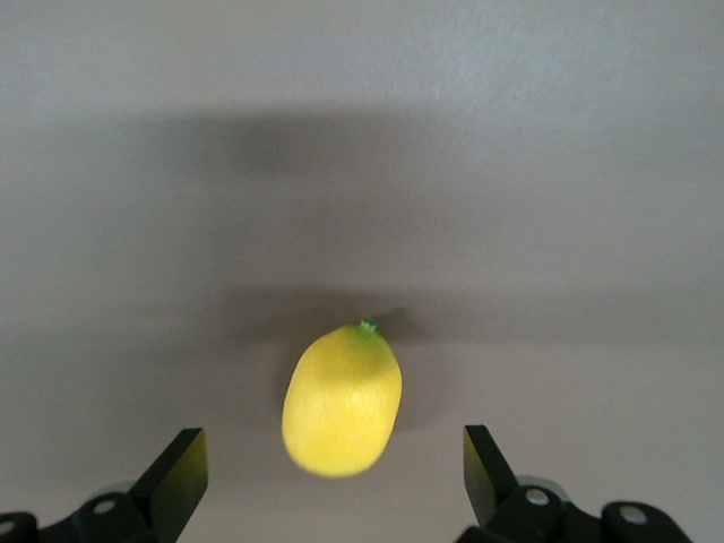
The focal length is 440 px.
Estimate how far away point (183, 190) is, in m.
0.242
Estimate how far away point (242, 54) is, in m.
0.216
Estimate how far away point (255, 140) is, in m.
0.230
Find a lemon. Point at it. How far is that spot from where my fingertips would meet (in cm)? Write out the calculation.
Where the fingertips would meet: at (336, 432), depth ~ 16.4 cm
Lemon: at (345, 385), depth ~ 22.2 cm
Ahead = object depth - fingertip depth = 22.2 - 16.4 = 5.8 cm
Right of the fingertips ~ 0.1 cm
Down from the fingertips ~ -0.3 cm
Total distance = sqrt(ahead**2 + right**2 + down**2) = sqrt(5.8**2 + 0.1**2 + (-0.3)**2) = 5.8 cm
